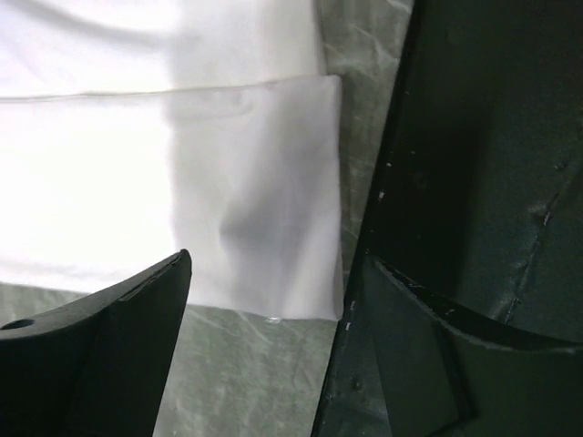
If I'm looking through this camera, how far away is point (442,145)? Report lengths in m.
0.138 m
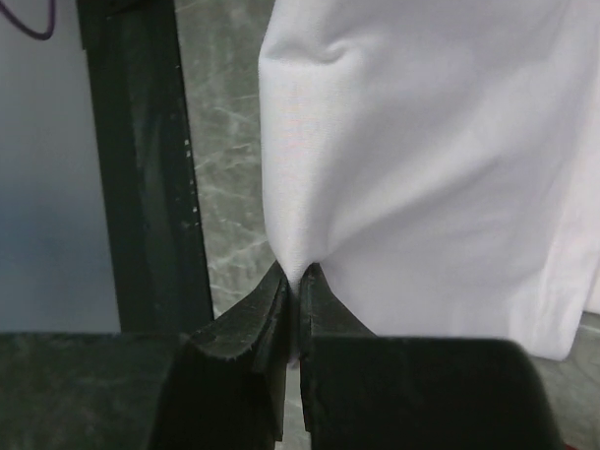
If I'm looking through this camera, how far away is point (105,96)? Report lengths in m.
0.406 m
